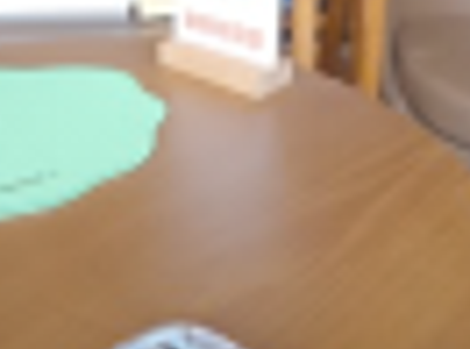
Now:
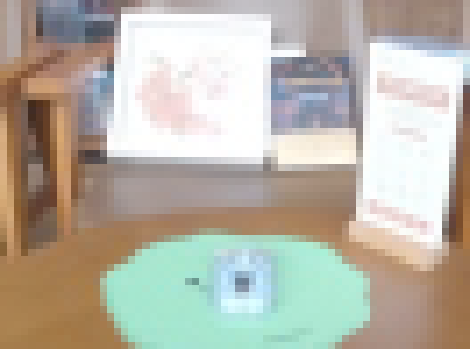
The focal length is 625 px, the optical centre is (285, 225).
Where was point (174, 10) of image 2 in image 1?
out of view
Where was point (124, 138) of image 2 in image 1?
out of view
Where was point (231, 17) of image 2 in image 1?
out of view
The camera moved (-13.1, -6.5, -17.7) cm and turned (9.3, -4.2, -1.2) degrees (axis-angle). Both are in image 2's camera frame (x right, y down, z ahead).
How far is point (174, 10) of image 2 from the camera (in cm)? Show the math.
Same point in image 1: out of view, so can't triangulate
Depth ≈ 119.7 cm
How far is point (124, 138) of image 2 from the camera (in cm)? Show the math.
Same point in image 1: out of view, so can't triangulate
Depth ≈ 113.0 cm
